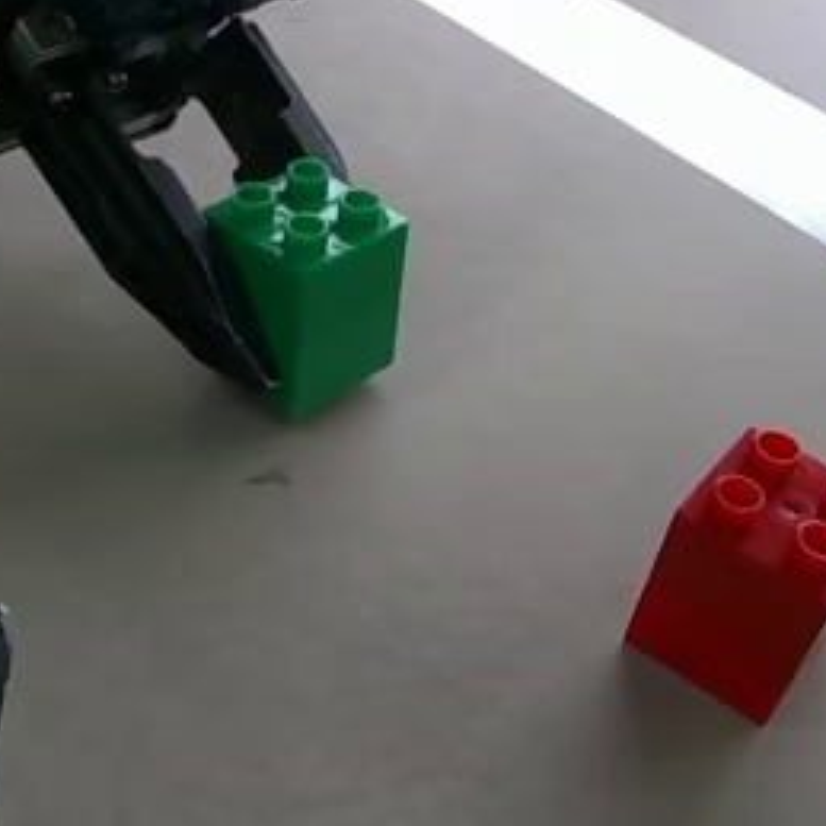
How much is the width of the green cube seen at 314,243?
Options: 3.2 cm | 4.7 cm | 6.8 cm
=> 3.2 cm
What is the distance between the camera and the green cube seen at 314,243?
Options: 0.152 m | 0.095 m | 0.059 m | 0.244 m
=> 0.244 m
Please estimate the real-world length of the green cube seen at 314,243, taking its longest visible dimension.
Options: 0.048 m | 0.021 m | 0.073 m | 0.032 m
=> 0.048 m
